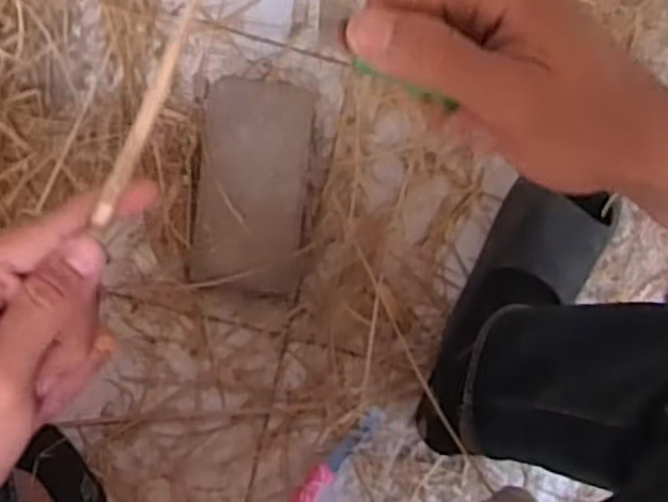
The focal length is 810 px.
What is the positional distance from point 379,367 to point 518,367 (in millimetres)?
232

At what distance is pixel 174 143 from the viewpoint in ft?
2.796

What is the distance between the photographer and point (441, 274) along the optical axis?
88.6 centimetres

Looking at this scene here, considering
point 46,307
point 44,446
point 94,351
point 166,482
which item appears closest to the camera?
point 46,307

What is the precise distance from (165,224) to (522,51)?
1.994 ft

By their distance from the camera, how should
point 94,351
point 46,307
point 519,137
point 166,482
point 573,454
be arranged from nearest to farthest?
1. point 519,137
2. point 46,307
3. point 94,351
4. point 573,454
5. point 166,482

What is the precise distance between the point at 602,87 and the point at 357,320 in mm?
601

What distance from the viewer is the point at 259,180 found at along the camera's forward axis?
799mm

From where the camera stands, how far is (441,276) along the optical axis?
2.905ft

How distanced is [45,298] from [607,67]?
229 millimetres

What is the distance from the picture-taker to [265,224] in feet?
2.638

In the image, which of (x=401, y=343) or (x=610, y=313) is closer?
(x=610, y=313)

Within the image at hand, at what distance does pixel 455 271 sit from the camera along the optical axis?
0.892m

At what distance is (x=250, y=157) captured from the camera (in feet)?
2.635

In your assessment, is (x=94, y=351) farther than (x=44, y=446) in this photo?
No

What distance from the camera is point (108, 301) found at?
848 millimetres

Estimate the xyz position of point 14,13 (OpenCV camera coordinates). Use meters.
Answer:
(-0.304, -0.225, 0.809)

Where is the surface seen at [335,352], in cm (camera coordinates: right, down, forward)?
(0.1, 11.0, 87.1)

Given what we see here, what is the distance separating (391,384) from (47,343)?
59.5cm

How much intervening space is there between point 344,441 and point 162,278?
259 mm

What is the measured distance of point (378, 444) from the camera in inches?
34.48

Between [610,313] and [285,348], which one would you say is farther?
[285,348]

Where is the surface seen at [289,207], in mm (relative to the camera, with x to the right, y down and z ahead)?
(-44, -42, 812)
